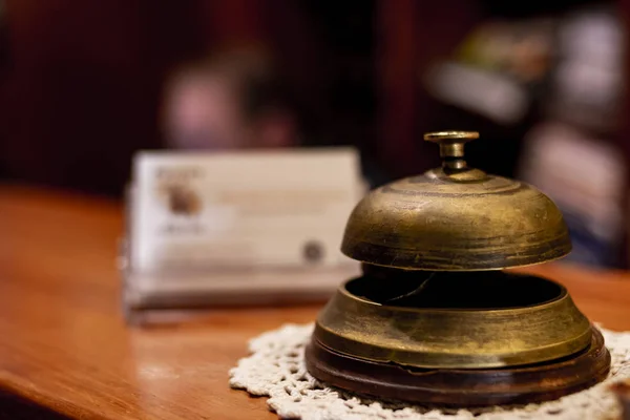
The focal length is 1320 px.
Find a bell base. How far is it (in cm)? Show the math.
Position in the image: (461, 380)
Opposite edges: (308, 370), (604, 378)
Span in pixels = sqrt((604 - 308)^2 + (378 - 370)^2) = 296 px
Actual span: about 7.9 cm
Distance from the camera = focal length * actual span / span in pixels = 1320 * 7.9 / 296 = 35.2 cm
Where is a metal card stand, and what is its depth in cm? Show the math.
Position in the image: (216, 284)
Opposite edges: (122, 281), (357, 275)
Span in pixels = sqrt((357 - 122)^2 + (281 - 275)^2) = 235 px
Actual span: about 9.2 cm
Distance from the camera = focal length * actual span / span in pixels = 1320 * 9.2 / 235 = 51.7 cm
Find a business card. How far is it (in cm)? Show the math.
Position in the image: (242, 209)
Opposite edges: (130, 217), (359, 198)
Span in pixels = sqrt((359 - 130)^2 + (217 - 198)^2) = 230 px
Actual span: about 9.0 cm
Distance from the camera = focal length * actual span / span in pixels = 1320 * 9.0 / 230 = 51.7 cm
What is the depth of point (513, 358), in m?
0.35
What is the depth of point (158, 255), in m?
0.51
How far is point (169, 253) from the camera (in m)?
0.51
